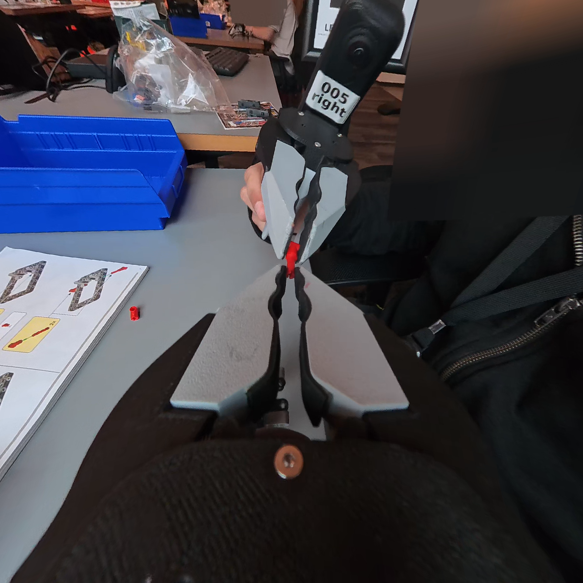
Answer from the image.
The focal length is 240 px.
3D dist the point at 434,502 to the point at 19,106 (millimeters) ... 918
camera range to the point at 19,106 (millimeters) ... 542
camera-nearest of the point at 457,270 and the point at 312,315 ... point at 312,315
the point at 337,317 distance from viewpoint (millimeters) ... 94
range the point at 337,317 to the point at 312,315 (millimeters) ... 10
